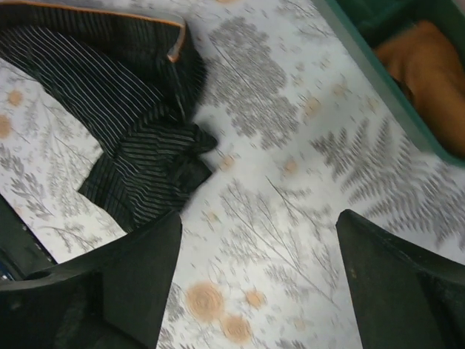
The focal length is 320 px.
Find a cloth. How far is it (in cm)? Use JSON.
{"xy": [104, 58], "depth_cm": 30.3}
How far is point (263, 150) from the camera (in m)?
0.30
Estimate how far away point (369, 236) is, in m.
0.11
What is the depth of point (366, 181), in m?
0.28
